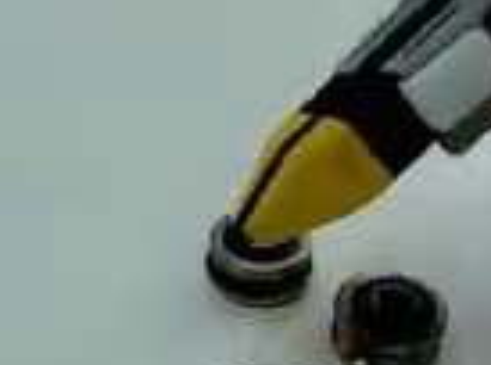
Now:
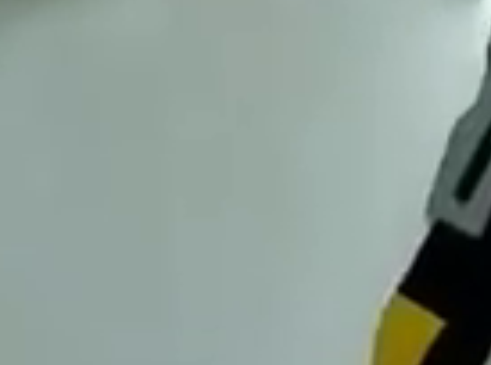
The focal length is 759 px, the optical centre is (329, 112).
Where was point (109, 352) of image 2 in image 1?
[158, 127]
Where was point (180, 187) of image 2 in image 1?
[242, 55]
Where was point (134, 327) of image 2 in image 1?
[179, 119]
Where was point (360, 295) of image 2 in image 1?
hidden
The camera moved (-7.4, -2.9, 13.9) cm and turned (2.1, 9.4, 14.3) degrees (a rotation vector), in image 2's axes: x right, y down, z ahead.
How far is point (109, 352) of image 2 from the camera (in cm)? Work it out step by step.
Same point in image 1: (158, 127)
Lens distortion: too large to triangulate
Depth ~ 24.0 cm
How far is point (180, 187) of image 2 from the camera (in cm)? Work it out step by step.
Same point in image 1: (242, 55)
Lens distortion: small
Without the rotation = (242, 55) rotated by (-2.1, -9.4, -14.3) degrees = (105, 121)
Disparity in x = 105 - 180 = -75 px
Pixels from centre = 105 - 329 = -224 px
Depth = (focal length * move right - pixels from centre * move ahead) / disparity = (759 * (-7.4) - (-224) * 13.9) / (-75) = (-5616.6 - (-3113.6)) / (-75) = -2503 / (-75) = 33.4 cm
